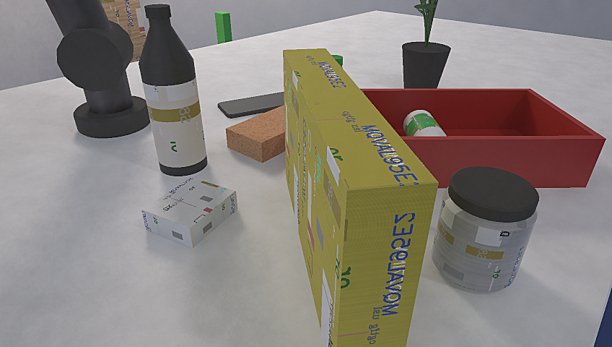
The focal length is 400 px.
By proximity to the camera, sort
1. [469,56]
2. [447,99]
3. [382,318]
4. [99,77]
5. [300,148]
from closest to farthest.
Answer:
1. [382,318]
2. [300,148]
3. [99,77]
4. [447,99]
5. [469,56]

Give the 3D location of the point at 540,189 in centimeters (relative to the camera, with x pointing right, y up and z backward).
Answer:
(32.4, -2.1, -55.9)

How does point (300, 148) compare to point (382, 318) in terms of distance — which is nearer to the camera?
point (382, 318)

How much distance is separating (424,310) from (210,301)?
20.2 centimetres

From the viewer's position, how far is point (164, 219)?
1.477 ft

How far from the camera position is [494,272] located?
37.7 centimetres

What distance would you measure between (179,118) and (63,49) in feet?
0.799

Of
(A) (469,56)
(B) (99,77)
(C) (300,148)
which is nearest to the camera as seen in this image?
(C) (300,148)

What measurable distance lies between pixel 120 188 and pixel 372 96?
1.378ft

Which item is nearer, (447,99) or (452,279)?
(452,279)

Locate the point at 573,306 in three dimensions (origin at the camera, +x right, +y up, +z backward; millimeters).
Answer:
(252, -126, -381)

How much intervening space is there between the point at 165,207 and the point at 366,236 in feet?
0.997

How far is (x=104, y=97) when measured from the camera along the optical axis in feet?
2.229

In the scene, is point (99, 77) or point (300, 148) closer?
point (300, 148)

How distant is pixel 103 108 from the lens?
2.256 ft

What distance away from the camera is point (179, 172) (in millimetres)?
581

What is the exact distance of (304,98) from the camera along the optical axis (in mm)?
343

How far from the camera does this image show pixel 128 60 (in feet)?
2.278

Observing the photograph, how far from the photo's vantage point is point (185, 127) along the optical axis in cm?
55.2

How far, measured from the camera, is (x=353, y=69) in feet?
3.450

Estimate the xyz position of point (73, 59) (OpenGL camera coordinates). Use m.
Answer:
(-0.360, 0.176, -0.627)

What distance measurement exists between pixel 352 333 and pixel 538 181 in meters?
0.410

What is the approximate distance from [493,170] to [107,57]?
0.578 metres
